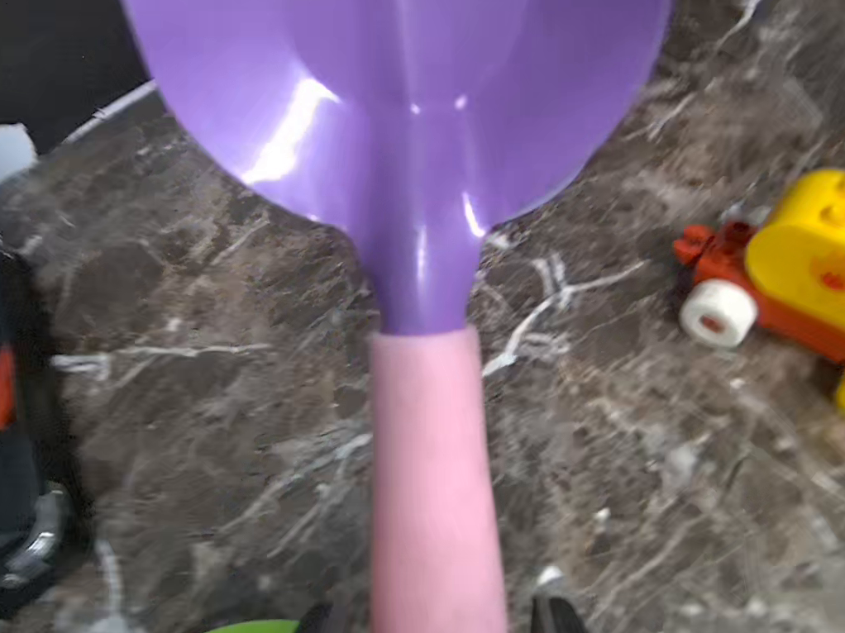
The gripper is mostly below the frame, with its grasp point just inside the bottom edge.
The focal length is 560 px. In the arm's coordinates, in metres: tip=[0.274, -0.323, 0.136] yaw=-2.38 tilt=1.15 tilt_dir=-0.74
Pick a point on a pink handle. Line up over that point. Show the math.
Pink handle: at (436, 513)
Where the gripper would land: (439, 620)
Error right in the picture ≈ 0.004 m
Error up in the picture ≈ 0.007 m
Picture right, in the arm's axes = (cos(yaw), sin(yaw)) = (cos(-2.38), sin(-2.38)) = (-0.724, -0.690)
Picture up, in the arm's axes = (-sin(yaw), cos(yaw)) = (0.690, -0.724)
Move = error right × picture right + error up × picture up = 0.004 × (-0.724, -0.690) + 0.007 × (0.690, -0.724) = (0.002, -0.008) m
Goal = tip + move = (0.274, -0.323) + (0.002, -0.008) = (0.276, -0.331) m
Length of the move = √(0.002² + (-0.008)²) = 0.008 m
Already lined up (within 0.02 m)? 0.008 < 0.02, so yes
